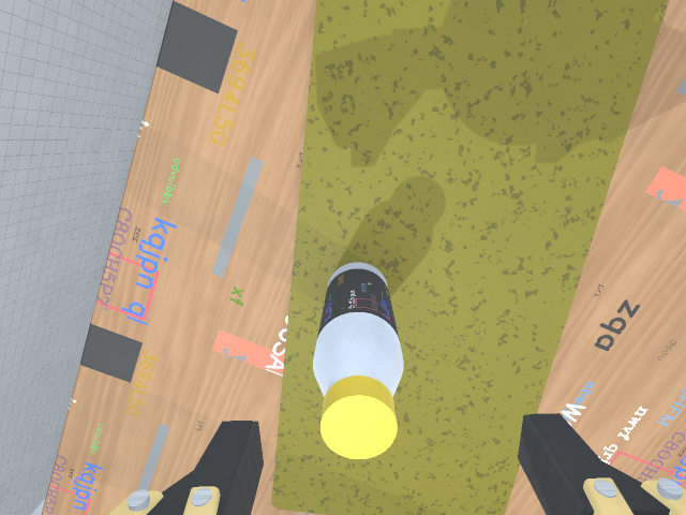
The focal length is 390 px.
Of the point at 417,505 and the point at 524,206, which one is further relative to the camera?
the point at 417,505

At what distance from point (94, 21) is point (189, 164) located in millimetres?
576

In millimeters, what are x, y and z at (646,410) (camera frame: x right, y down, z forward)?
(249, 125, 313)

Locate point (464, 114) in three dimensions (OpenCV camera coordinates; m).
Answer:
(0.079, -0.093, 0.250)

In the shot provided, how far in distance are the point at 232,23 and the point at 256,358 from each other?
23.6 centimetres

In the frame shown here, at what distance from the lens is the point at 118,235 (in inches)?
11.18

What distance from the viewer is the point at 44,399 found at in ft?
3.199

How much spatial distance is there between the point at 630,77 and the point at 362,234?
19.6cm

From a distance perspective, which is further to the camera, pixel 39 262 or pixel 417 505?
pixel 39 262

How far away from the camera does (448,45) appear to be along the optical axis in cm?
23.9

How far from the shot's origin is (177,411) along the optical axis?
32.7 centimetres

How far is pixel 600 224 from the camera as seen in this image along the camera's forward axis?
10.63 inches

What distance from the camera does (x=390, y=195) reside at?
0.875 ft

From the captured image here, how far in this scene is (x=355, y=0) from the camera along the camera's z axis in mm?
234

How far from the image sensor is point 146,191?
0.274m

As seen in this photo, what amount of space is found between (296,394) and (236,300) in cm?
9.1

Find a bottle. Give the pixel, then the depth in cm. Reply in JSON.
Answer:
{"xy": [358, 363], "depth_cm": 16.7}
